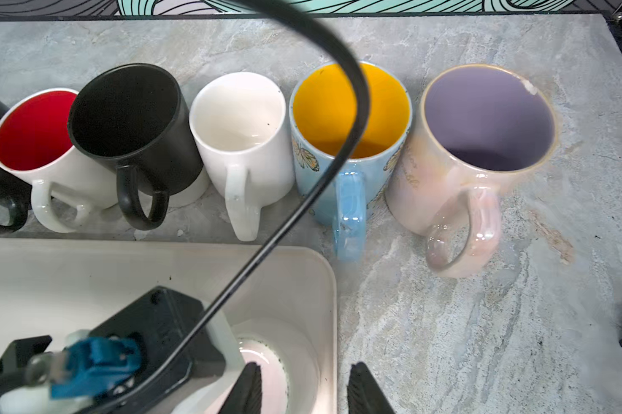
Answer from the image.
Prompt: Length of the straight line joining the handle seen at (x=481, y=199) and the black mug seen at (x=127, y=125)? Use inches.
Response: approx 11.8 in

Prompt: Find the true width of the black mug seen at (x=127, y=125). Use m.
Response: Best guess: 0.072 m.

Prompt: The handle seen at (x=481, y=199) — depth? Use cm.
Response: About 18.0 cm.

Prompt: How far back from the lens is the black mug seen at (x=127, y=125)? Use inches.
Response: The camera is 10.5 in from the black mug seen at (x=127, y=125).

